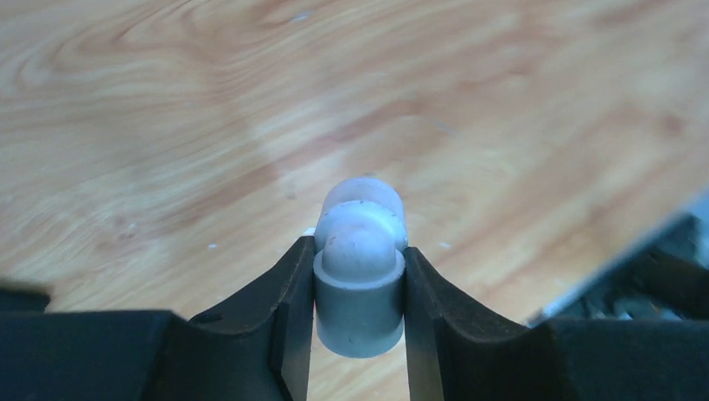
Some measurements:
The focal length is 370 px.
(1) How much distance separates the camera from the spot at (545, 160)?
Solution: 35.1 cm
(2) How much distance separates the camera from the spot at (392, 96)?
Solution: 28.4 cm
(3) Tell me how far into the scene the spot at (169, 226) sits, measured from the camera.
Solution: 24.9 cm
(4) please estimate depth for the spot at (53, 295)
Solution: 23.3 cm
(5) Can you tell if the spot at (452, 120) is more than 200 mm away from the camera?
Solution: yes
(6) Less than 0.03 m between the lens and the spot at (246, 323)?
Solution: no
